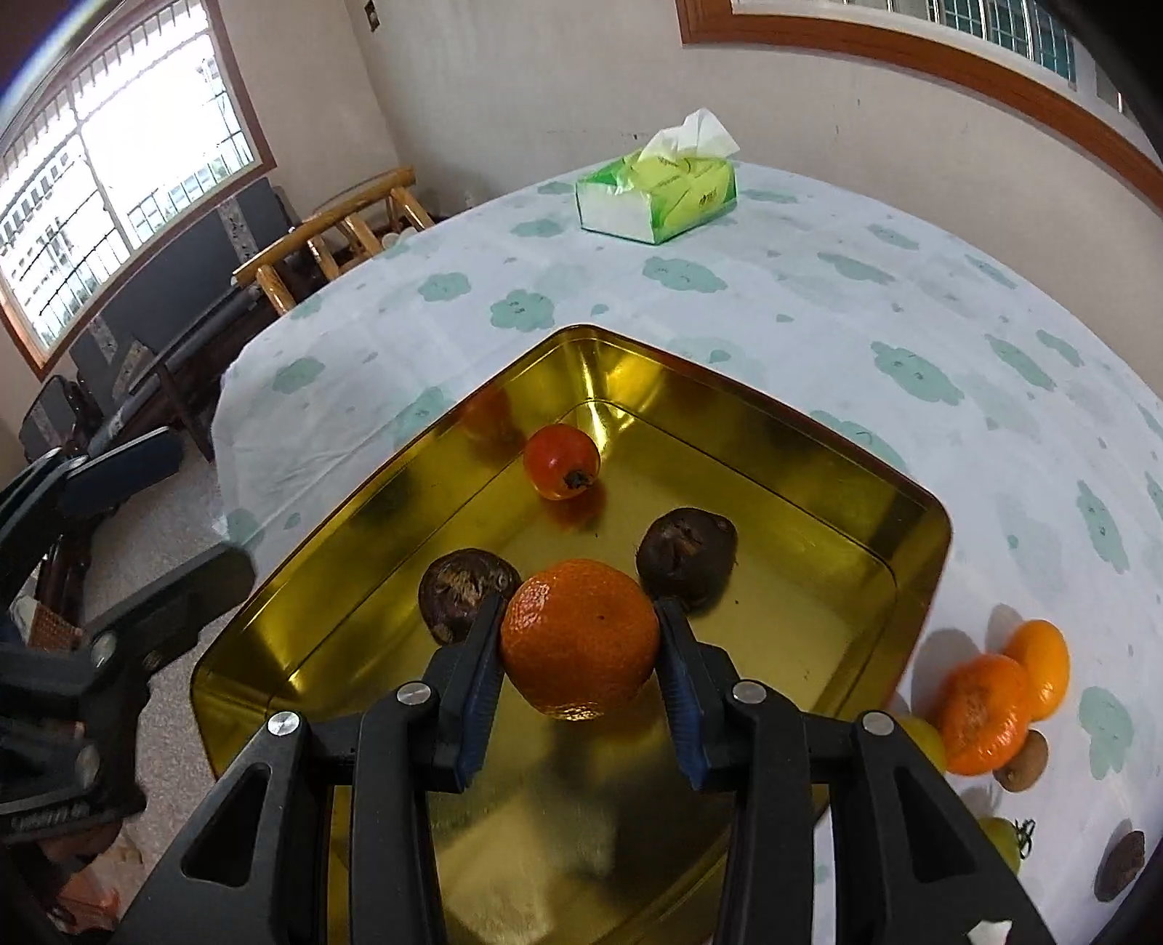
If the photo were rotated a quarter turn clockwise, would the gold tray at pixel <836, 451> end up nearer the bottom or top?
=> Bottom.
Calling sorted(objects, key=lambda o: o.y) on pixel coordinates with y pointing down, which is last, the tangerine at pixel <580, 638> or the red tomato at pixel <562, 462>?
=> The tangerine.
